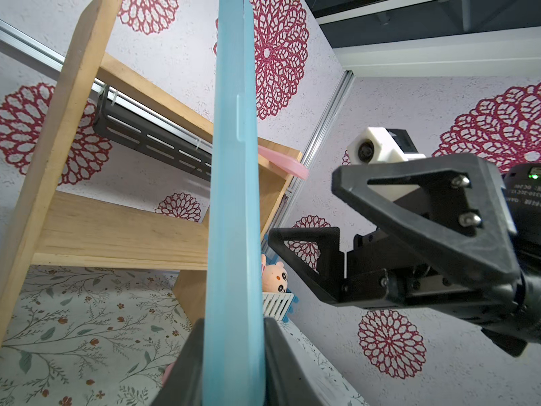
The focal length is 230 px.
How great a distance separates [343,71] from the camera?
3.203ft

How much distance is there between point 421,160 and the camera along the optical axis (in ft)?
0.462

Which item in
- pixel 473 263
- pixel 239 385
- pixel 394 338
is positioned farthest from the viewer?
pixel 394 338

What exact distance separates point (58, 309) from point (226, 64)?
54.1cm

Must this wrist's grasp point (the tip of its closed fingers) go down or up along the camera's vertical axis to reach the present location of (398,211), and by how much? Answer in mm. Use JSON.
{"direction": "up", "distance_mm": 46}

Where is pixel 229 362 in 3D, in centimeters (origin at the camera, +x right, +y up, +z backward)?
(-1.2, -4.1, -6.2)

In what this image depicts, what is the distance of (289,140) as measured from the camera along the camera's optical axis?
3.024ft

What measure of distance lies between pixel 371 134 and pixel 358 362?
0.806 metres

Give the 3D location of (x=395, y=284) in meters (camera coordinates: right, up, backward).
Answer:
(0.095, -0.059, -0.190)

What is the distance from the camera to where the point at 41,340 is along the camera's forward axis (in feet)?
1.071

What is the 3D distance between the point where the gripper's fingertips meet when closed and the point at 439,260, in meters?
0.105

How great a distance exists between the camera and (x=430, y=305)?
0.577 ft

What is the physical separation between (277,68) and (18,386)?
876mm

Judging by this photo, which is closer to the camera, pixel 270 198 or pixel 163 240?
pixel 163 240

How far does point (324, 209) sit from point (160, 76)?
28.22 inches

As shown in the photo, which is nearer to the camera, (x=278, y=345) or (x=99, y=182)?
(x=278, y=345)

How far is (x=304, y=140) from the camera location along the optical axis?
97.8 centimetres

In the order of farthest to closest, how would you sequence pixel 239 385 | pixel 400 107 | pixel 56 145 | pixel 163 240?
pixel 400 107 > pixel 163 240 > pixel 56 145 > pixel 239 385

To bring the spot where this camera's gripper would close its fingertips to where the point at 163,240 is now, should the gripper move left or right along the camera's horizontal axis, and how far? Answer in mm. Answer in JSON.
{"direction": "left", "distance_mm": 197}

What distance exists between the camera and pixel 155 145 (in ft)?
1.612

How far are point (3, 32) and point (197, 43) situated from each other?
14.55 inches

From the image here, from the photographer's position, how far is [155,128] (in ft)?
1.701

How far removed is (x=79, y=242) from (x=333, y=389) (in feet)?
2.353

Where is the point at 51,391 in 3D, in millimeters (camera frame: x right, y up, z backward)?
(-310, -251, -284)

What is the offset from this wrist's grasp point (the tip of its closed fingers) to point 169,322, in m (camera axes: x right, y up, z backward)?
(-0.228, -0.216, -0.420)

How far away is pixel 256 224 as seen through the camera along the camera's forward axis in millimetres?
77
